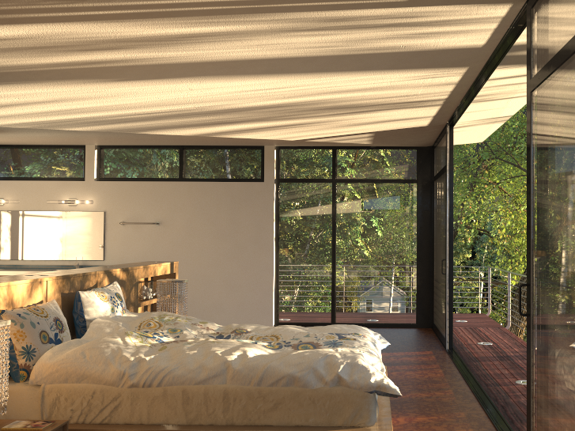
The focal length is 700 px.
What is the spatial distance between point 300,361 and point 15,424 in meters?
1.37

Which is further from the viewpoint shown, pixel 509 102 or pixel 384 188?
pixel 384 188

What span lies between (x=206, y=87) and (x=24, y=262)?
21.0 ft

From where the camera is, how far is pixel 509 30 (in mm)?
4081

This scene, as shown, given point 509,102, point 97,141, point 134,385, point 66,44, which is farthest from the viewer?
point 97,141

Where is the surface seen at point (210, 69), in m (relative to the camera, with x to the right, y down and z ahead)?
(-0.44, -0.85, 4.17)

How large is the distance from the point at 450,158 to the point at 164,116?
3574mm

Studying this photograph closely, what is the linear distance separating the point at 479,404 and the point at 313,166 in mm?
5161

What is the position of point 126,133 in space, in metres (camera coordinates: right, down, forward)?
(-1.28, -0.66, 5.82)

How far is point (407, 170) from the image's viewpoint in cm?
949

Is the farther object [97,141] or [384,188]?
[384,188]

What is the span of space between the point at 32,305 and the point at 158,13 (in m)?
2.06

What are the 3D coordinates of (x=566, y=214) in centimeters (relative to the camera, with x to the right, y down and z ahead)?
(116, 0, 281)

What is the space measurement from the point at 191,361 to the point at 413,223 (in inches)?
242

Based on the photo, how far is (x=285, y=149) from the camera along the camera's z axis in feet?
31.8

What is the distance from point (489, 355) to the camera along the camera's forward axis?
23.3ft

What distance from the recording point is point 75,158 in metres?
10.0

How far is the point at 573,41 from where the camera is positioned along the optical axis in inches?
107

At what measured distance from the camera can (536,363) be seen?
10.9ft

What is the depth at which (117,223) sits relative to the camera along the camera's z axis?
9843 millimetres

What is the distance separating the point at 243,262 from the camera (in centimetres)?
962

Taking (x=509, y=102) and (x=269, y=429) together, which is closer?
(x=269, y=429)

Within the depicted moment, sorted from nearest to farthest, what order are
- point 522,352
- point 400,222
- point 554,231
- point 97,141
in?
point 554,231, point 522,352, point 97,141, point 400,222
